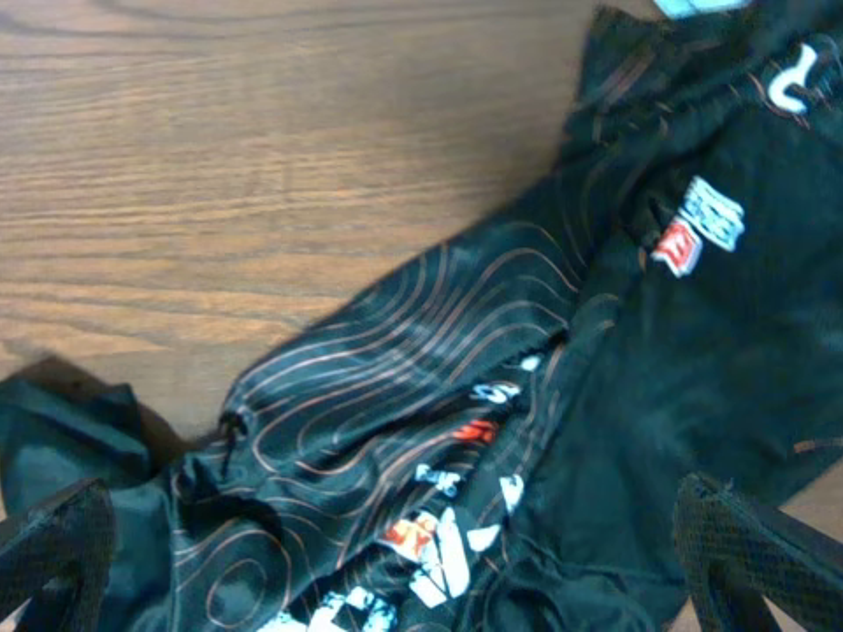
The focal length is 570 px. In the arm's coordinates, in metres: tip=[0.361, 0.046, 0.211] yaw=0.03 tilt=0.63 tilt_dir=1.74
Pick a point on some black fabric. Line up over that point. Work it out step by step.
Black fabric: at (543, 369)
Going straight down, the gripper lands at: (430, 457)
Gap right in the image ≈ 0.060 m
Gap up in the image ≈ 0.045 m
Image right, in the arm's axes = (cos(yaw), sin(yaw)) = (cos(0.03), sin(0.03)) = (1.000, 0.030)
Image up, in the arm's axes = (-sin(yaw), cos(yaw)) = (-0.030, 1.000)
Move = gap right · image right + gap up · image up = 0.060 · (1.000, 0.030) + 0.045 · (-0.030, 1.000) = (0.059, 0.047) m
Goal = tip + move = (0.361, 0.046) + (0.059, 0.047) = (0.420, 0.093) m
Length of the move = √(0.059² + 0.047²) = 0.075 m
Lined up to begin with (within 0.02 m)? 0.075 ≥ 0.02, so no
